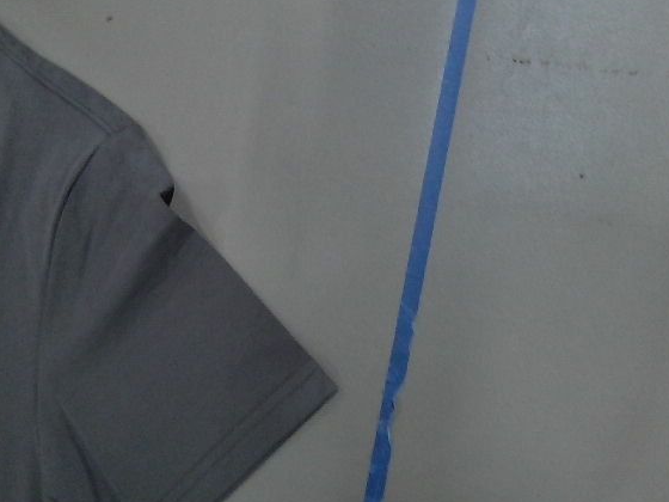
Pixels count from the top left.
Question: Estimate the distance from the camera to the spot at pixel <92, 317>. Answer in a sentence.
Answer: The camera is 32.7 cm from the spot at pixel <92, 317>.

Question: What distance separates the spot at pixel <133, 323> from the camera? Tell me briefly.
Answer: Around 32.2 cm.

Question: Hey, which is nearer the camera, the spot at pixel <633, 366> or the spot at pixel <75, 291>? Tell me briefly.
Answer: The spot at pixel <633, 366>, it seems.

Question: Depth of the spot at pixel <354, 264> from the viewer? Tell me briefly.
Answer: Depth: 30.3 cm.

